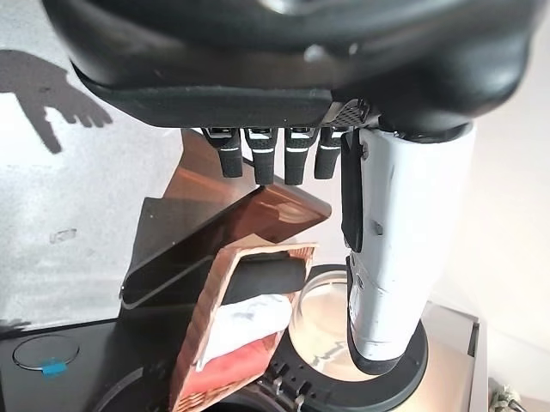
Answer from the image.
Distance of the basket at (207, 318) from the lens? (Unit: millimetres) 470 mm
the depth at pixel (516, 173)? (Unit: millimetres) 1360 mm
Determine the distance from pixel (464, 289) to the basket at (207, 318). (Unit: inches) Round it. 68 in
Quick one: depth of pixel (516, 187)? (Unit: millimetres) 1374 mm
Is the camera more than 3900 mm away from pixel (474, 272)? no
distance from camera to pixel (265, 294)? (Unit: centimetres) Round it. 60 cm
